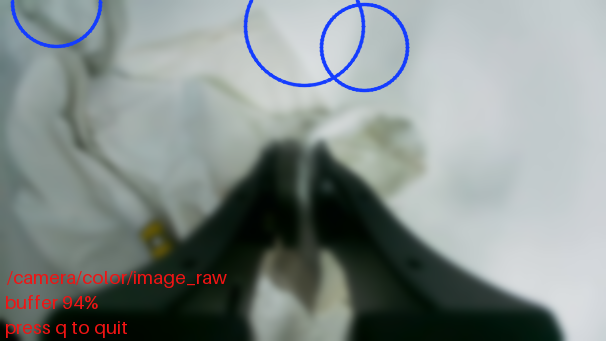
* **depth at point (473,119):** 17.8 centimeters
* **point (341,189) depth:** 9.0 centimeters
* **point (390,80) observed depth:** 19.1 centimeters
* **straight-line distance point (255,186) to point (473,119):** 16.7 centimeters
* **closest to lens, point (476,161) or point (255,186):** Point (255,186)
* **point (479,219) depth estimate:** 17.4 centimeters
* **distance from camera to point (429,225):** 17.9 centimeters
